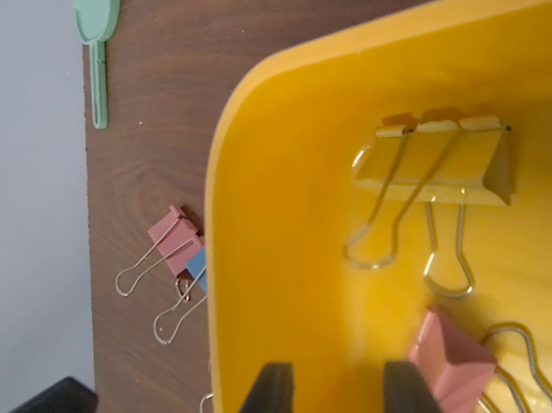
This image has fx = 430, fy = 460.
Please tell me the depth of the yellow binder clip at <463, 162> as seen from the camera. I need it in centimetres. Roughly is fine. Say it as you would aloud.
fourteen centimetres
